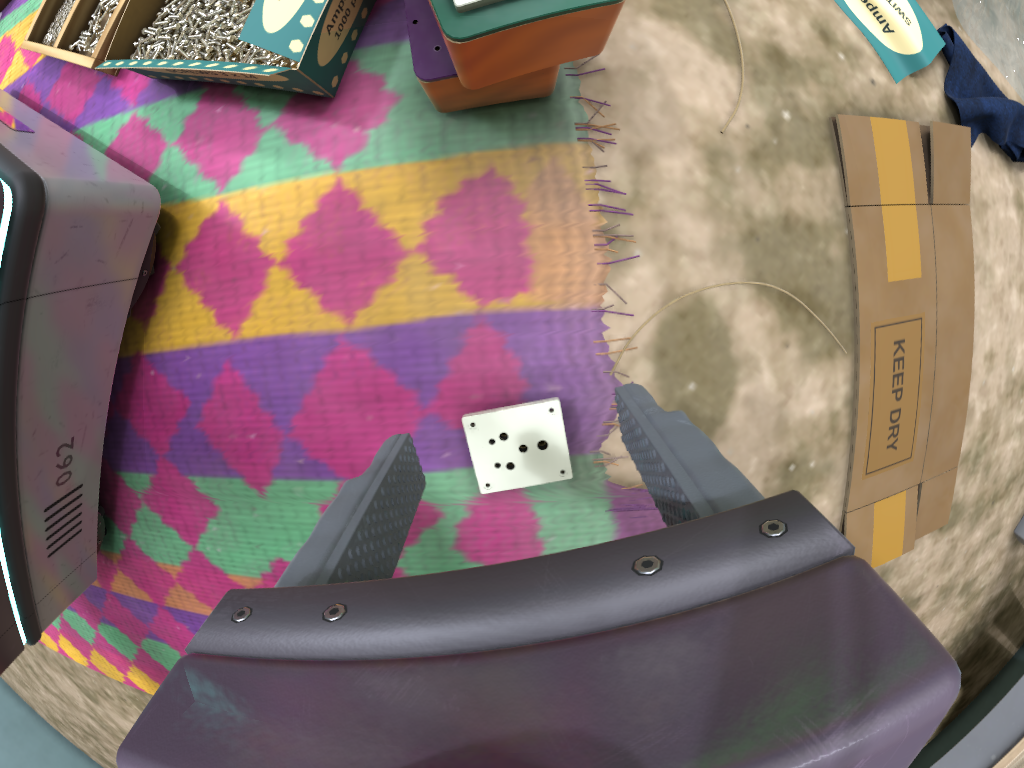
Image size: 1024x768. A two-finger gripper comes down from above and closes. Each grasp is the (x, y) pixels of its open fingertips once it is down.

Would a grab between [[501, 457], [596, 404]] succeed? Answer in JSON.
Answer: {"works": false, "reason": "finger_hits_object"}

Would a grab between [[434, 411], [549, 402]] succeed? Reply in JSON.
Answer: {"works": false, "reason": "finger_hits_object"}

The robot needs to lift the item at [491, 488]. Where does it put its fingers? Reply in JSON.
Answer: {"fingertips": [[458, 447], [579, 425]]}

